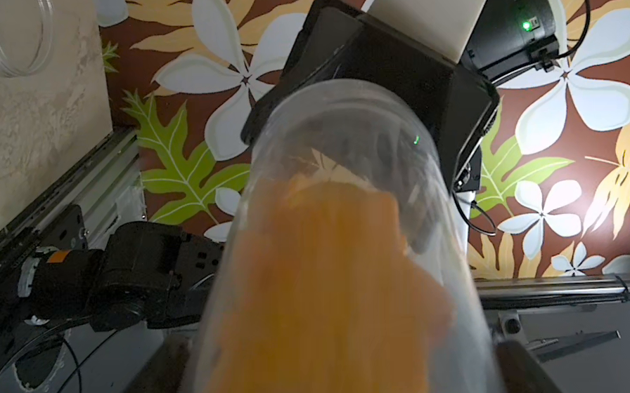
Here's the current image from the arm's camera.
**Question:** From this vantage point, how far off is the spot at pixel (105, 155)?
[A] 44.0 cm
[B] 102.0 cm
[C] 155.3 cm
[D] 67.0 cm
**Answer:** [D]

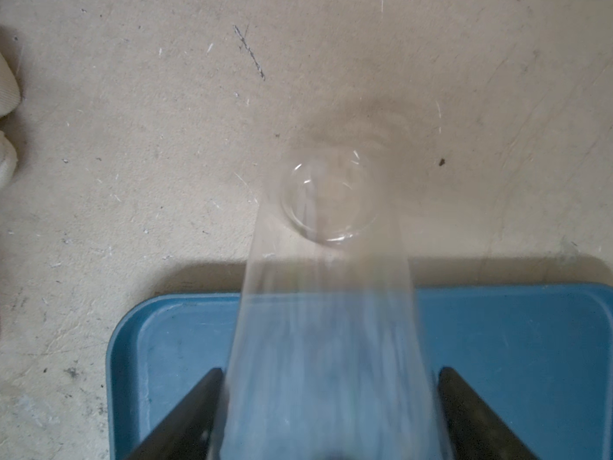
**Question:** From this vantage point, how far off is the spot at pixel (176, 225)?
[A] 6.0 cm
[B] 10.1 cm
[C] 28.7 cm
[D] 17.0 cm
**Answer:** [D]

